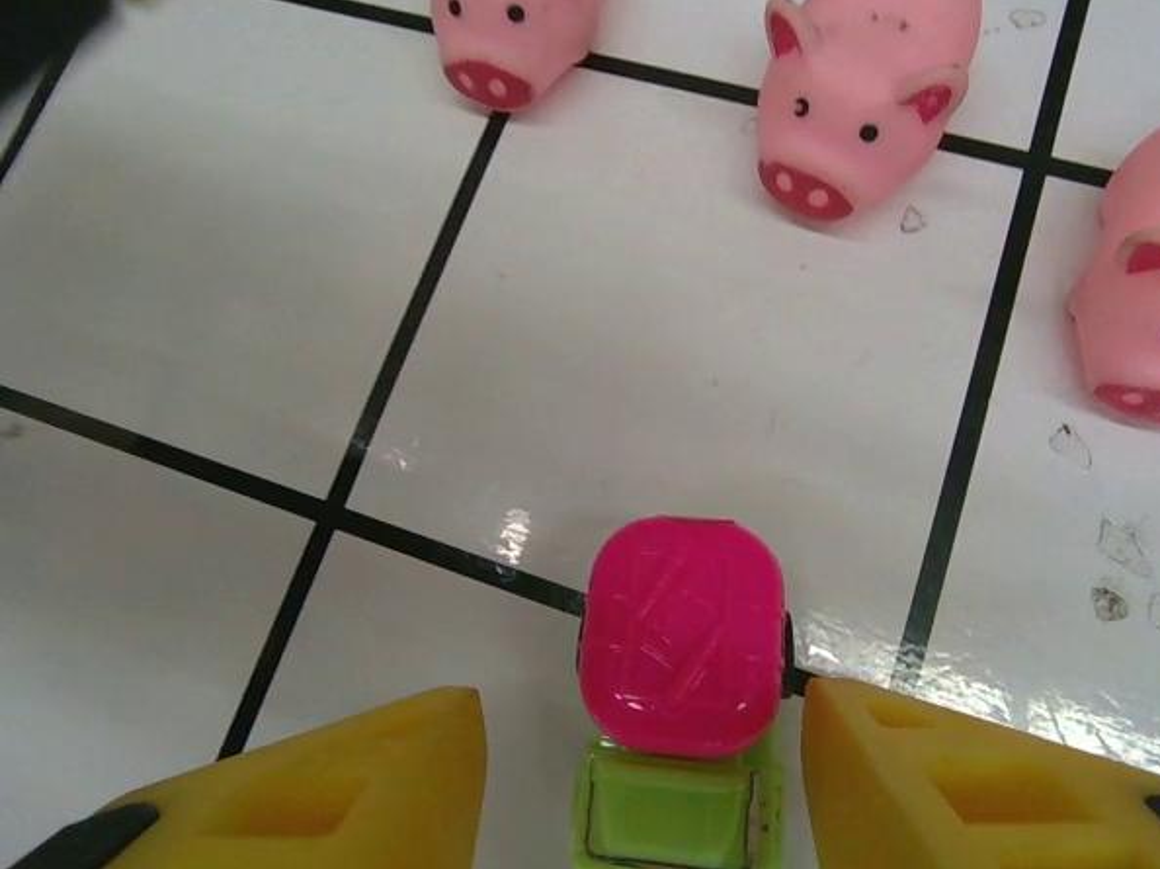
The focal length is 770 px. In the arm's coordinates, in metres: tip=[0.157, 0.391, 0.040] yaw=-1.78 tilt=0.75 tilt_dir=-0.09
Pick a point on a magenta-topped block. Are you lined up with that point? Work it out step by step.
Magenta-topped block: pixel (684, 639)
Spot straight below the gripper: (641, 726)
Gap right in the image ≈ 0.005 m
Gap up in the image ≈ 0.010 m
Image right, in the arm's axes = (cos(yaw), sin(yaw)) = (cos(-1.78), sin(-1.78)) = (-0.208, -0.978)
Image up, in the arm's axes = (-sin(yaw), cos(yaw)) = (0.978, -0.208)
Move = gap right × image right + gap up × image up = 0.005 × (-0.208, -0.978) + 0.010 × (0.978, -0.208) = (0.009, -0.007) m
Target = tip + move = (0.157, 0.391) + (0.009, -0.007) = (0.166, 0.384) m
Length of the move = √(0.009² + (-0.007)²) = 0.011 m
Lined up (within 0.02 m)? 0.011 < 0.02, so yes
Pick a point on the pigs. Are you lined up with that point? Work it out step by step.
Pigs: pixel (870, 82)
Spot straight below the gripper: (641, 726)
Gap right in the image ≈ 0.037 m
Gap up in the image ≈ 0.093 m
Image right, in the arm's axes = (cos(yaw), sin(yaw)) = (cos(-1.78), sin(-1.78)) = (-0.208, -0.978)
Image up, in the arm's axes = (-sin(yaw), cos(yaw)) = (0.978, -0.208)
Move = gap right × image right + gap up × image up = 0.037 × (-0.208, -0.978) + 0.093 × (0.978, -0.208) = (0.083, -0.056) m
Target = tip + move = (0.157, 0.391) + (0.083, -0.056) = (0.240, 0.335) m
Length of the move = √(0.083² + (-0.056)²) = 0.100 m
Lined up (within 0.02 m)? 0.100 ≥ 0.02, so no
